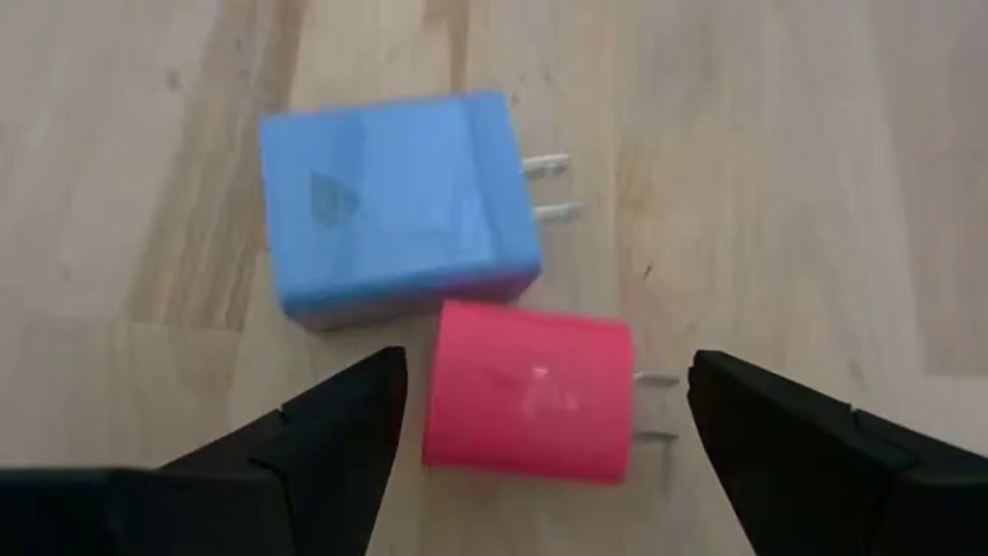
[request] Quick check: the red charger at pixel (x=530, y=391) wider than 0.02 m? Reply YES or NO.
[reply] YES
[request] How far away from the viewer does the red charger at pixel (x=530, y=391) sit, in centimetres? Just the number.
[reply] 9.3
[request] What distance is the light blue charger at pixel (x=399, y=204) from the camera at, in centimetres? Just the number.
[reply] 10.4
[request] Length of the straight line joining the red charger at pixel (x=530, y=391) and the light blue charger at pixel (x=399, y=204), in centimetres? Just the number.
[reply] 4.6
